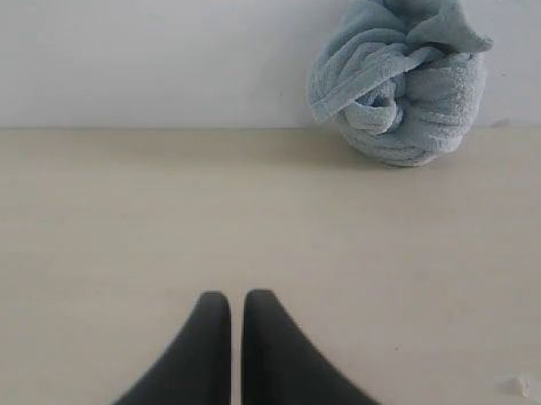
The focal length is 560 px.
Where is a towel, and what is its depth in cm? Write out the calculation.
Pixel: (399, 76)
Edge pixels: (340, 27), (476, 115)
Size in the image = √((476 − 340)² + (115 − 27)²) = 162 px
Actual size ≈ 15.8 cm
Depth = focal length × actual size ÷ size in the image = 560 × 15.8 ÷ 162 = 54.6 cm
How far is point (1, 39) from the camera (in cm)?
62.4
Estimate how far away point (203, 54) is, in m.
0.64
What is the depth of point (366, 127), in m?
0.56
